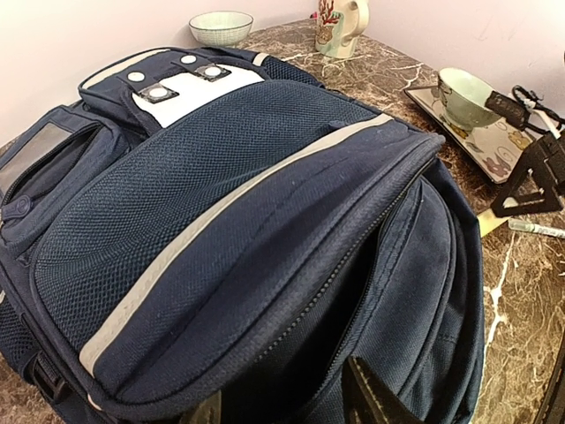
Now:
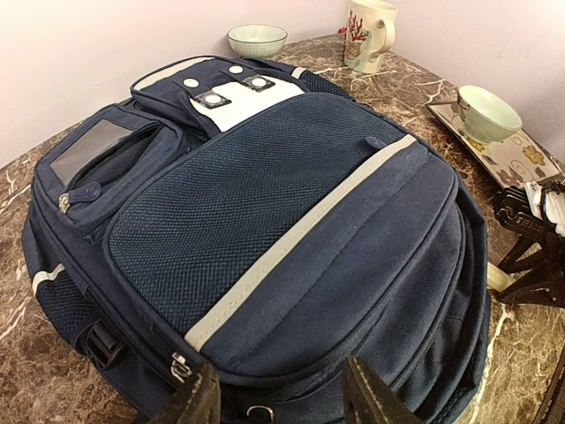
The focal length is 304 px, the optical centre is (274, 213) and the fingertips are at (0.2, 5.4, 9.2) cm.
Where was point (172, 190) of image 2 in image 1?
[102, 203]
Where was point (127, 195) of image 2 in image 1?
[57, 209]
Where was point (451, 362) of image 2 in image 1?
[443, 394]
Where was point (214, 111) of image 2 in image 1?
[158, 106]
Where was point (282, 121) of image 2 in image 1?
[233, 111]
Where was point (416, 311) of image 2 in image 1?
[400, 335]
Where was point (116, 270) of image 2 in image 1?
[35, 292]
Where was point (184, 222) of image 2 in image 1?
[111, 239]
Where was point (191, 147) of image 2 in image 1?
[130, 149]
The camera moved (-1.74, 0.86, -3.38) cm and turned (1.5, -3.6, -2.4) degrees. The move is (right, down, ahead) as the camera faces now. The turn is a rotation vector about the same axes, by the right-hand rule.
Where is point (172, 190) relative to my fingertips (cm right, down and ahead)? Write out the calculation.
Same point in image 1: (102, 203)
Lens distortion: too large to triangulate
Depth by eye ≈ 17.6 cm
Right of the camera ≈ -6.2 cm
Down from the camera ≈ -1.4 cm
From the fingertips = (right, down, depth) - fingertips = (-6.2, -1.4, 17.6) - (0.2, 5.4, 9.2) = (-6.4, -6.8, 8.4) cm
Is that point where the fingertips would close? no
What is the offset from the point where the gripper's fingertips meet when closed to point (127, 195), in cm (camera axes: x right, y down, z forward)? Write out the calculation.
Same point in image 1: (57, 209)
Lens distortion: too large to triangulate
Depth by eye ≈ 17.7 cm
Right of the camera ≈ -9.3 cm
Down from the camera ≈ -1.1 cm
From the fingertips = (right, down, depth) - fingertips = (-9.3, -1.1, 17.7) - (0.2, 5.4, 9.2) = (-9.5, -6.5, 8.5) cm
Is that point where the fingertips would close? no
